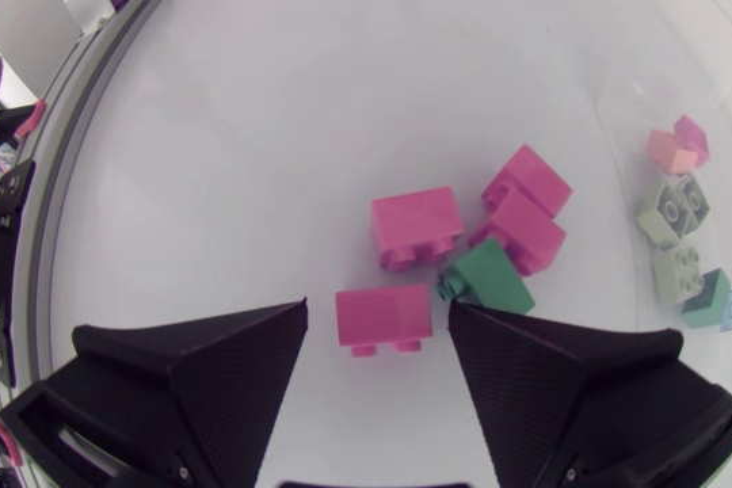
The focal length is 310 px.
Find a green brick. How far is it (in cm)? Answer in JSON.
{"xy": [480, 282], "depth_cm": 10.7}
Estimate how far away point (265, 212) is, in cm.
14.3
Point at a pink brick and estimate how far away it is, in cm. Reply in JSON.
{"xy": [384, 313], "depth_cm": 10.2}
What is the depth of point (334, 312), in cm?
13.1
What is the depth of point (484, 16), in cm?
20.6
